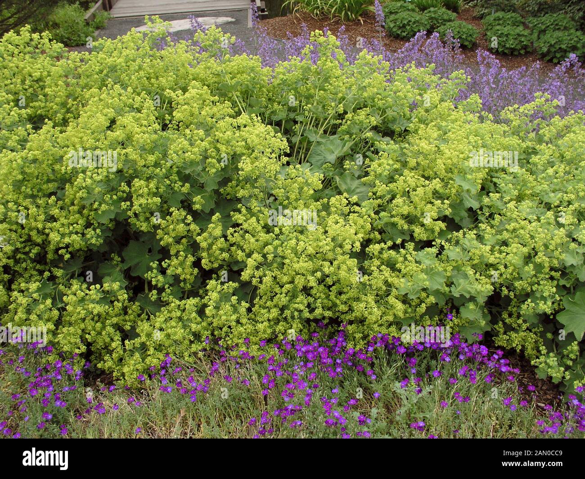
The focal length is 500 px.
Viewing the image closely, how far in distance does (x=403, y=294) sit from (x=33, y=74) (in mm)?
4023

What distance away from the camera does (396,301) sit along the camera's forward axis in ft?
11.5

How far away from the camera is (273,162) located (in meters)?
3.91

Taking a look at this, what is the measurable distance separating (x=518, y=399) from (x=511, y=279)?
846 mm

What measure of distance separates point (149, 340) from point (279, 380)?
41.8 inches

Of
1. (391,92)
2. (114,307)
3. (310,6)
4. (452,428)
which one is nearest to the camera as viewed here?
(452,428)

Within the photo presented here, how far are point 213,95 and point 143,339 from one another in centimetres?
261

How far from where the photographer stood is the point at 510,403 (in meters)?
3.38

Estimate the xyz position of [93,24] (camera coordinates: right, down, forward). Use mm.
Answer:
(-4983, -5371, 12539)

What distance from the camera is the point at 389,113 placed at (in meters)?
4.86

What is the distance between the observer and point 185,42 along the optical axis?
17.2ft

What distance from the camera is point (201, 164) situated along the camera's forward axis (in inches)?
160

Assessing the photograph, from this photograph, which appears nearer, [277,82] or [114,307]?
[114,307]

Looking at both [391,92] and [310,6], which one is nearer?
[391,92]

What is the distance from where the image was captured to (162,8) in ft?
48.0

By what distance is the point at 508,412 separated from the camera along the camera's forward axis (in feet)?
10.9

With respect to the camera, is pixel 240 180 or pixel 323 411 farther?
pixel 240 180

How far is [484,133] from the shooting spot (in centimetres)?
451

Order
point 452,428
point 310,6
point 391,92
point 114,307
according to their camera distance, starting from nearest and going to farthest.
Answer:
point 452,428 < point 114,307 < point 391,92 < point 310,6

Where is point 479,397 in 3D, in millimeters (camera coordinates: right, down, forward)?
(1283, 1084, 3430)

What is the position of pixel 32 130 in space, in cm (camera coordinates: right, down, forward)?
(-224, -94, 432)

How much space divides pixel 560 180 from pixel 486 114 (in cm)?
124

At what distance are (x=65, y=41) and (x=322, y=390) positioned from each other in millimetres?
11161
